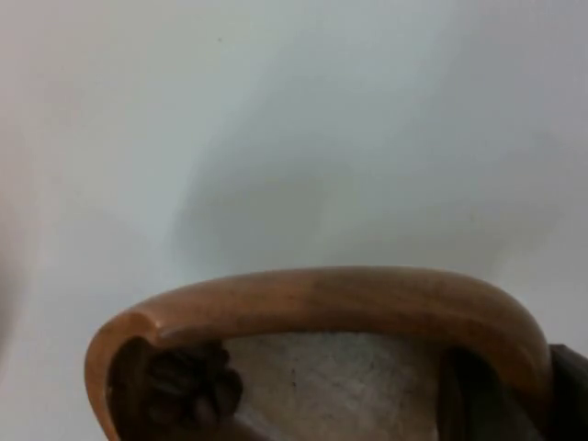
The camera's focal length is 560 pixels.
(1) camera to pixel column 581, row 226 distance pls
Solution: Approximately 16.7 cm
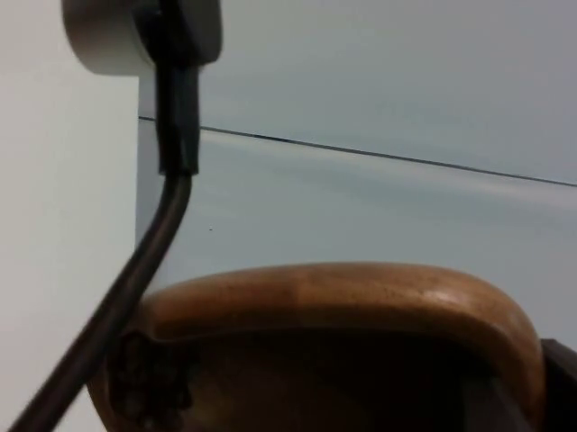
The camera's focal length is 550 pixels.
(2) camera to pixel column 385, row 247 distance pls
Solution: Approximately 54.0 cm
